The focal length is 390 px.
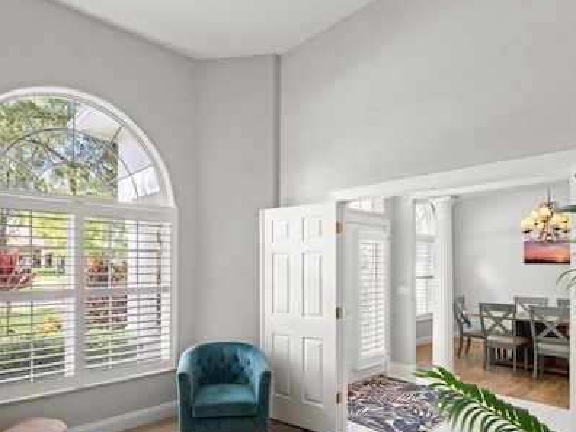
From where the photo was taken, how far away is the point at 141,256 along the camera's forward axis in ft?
12.0

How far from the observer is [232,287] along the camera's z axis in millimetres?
4008

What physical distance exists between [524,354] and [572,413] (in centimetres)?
385

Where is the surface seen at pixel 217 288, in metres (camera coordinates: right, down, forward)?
(-0.76, 0.78, 4.02)

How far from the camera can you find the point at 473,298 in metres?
8.25

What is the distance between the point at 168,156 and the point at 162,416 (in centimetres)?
264

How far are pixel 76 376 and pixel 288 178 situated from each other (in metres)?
2.73

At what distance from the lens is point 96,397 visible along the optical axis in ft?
10.4

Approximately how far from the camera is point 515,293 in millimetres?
7728

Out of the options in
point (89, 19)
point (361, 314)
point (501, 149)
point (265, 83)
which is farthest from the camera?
point (361, 314)

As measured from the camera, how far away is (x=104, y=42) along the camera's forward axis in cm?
356

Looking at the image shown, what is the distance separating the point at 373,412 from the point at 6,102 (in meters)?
4.49

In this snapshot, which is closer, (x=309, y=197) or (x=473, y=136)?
(x=473, y=136)

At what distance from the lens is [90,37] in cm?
347

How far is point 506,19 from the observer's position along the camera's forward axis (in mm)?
2941

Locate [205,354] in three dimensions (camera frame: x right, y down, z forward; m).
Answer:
(-0.79, 1.31, 3.52)

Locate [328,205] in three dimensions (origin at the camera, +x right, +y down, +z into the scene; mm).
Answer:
(329, -76, 3624)

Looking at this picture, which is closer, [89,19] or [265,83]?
[89,19]

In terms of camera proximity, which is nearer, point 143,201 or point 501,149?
point 501,149

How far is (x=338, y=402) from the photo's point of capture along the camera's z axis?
3.44 metres

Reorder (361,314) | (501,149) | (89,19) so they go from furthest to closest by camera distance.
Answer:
(361,314) → (89,19) → (501,149)

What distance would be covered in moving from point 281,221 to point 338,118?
1080 mm

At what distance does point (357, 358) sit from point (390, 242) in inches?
67.7
